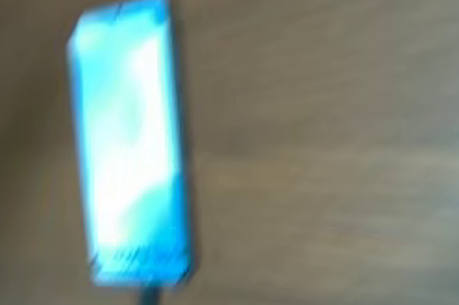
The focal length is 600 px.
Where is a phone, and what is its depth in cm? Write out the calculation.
Location: (128, 115)
Edges: (117, 2), (144, 285)
Apparent size = sqrt((144 - 117)^2 + (285 - 2)^2) = 284 px
True size ≈ 16.8 cm
Distance from the camera = focal length * true size / apparent size = 600 * 16.8 / 284 = 35.5 cm
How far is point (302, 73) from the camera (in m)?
0.300
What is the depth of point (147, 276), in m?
0.354
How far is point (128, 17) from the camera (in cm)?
34.0
